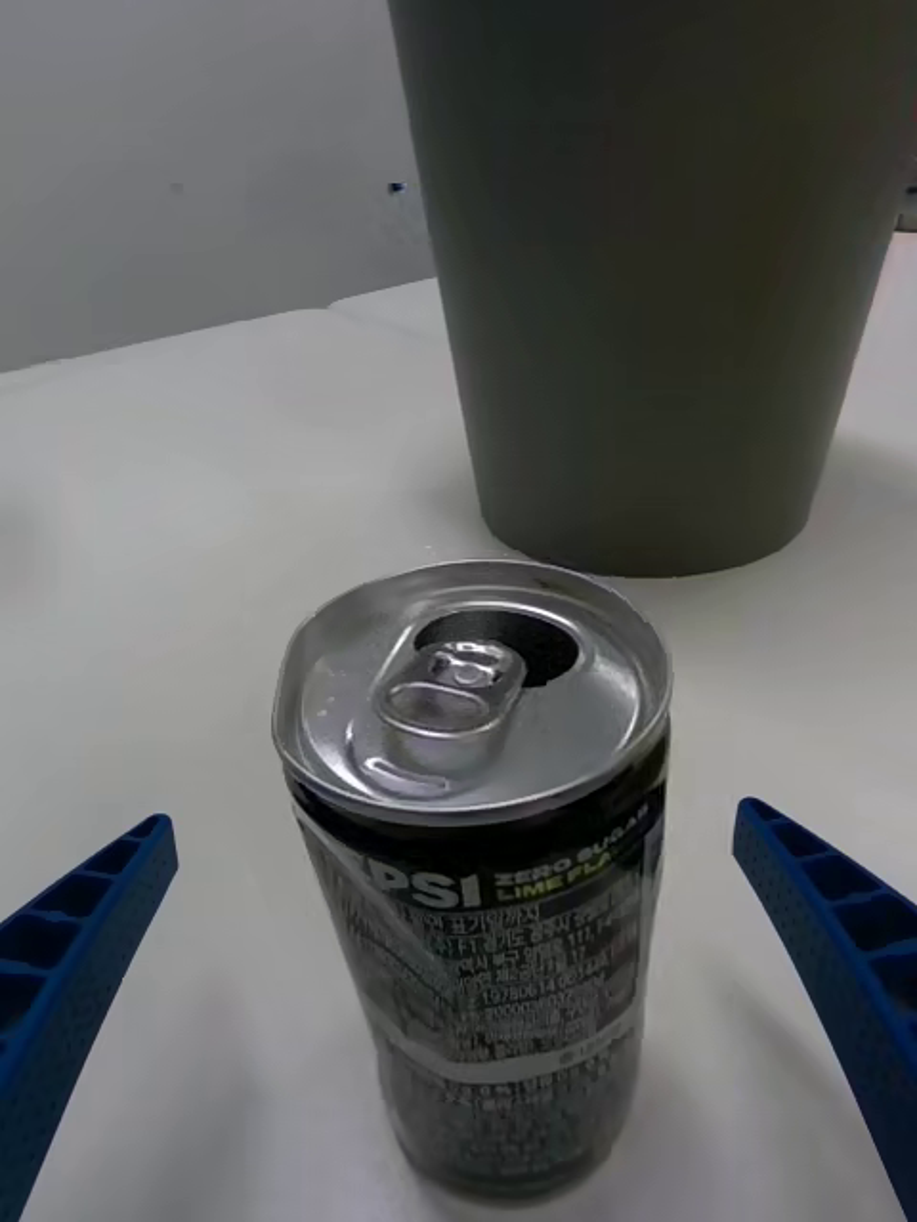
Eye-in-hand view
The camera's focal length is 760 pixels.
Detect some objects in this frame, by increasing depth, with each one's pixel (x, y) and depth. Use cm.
black soda can: [472, 753], 8.6 cm
dark gray bin: [660, 230], 22.7 cm

